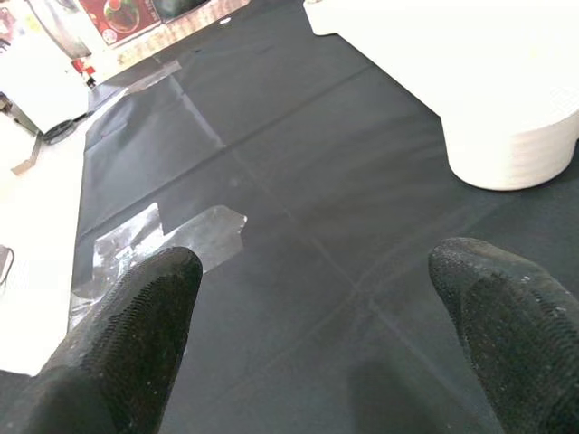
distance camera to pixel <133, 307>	0.067 m.
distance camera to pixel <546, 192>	0.190 m.
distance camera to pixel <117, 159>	0.417 m.
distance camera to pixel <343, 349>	0.174 m.
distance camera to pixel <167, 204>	0.308 m.
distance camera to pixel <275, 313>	0.199 m.
